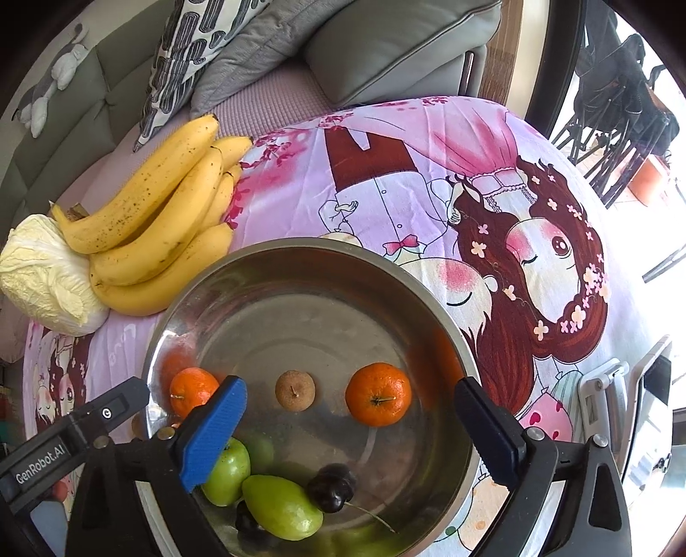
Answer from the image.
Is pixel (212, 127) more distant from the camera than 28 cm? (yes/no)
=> No.
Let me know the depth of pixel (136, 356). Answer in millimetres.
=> Maybe 193 mm.
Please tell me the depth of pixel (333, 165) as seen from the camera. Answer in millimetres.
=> Somewhere near 236 mm.
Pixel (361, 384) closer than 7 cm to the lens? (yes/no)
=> No.
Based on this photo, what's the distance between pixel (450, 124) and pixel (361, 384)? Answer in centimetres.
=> Roughly 29.4 cm.
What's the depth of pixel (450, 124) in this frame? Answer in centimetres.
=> Looks like 23.9 cm.
